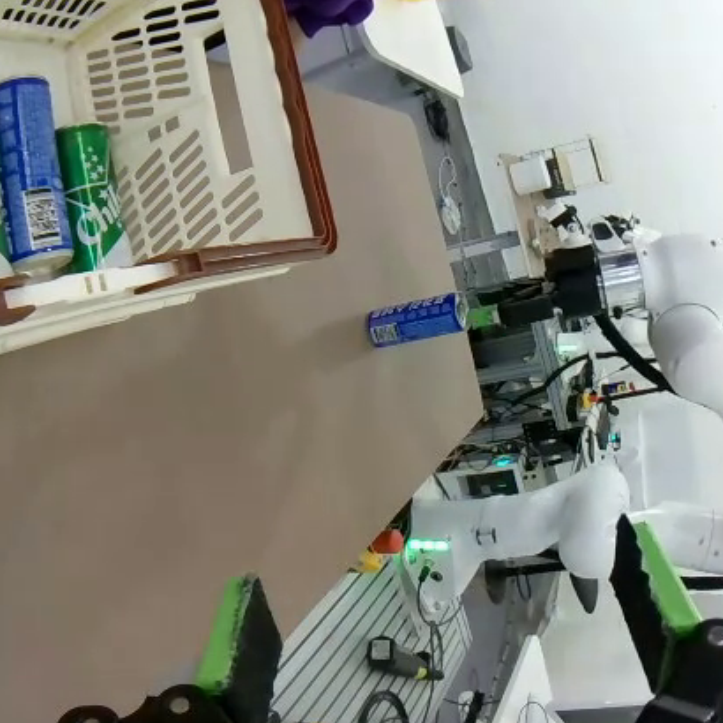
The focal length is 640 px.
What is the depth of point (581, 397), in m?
2.829
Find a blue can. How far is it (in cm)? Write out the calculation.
Pixel: (436, 316)
Edge pixels: (369, 329), (466, 310)
Size in the image = sqrt((466 - 369)^2 + (329 - 310)^2) = 99 px
Physical size: about 13.2 cm
Distance = focal length * physical size / size in the image = 640 * 13.2 / 99 = 85.3 cm
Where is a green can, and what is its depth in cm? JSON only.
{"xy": [99, 233], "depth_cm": 40.0}
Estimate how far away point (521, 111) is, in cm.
410.4
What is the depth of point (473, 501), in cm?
113.0
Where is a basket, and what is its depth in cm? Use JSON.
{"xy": [119, 30], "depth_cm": 40.5}
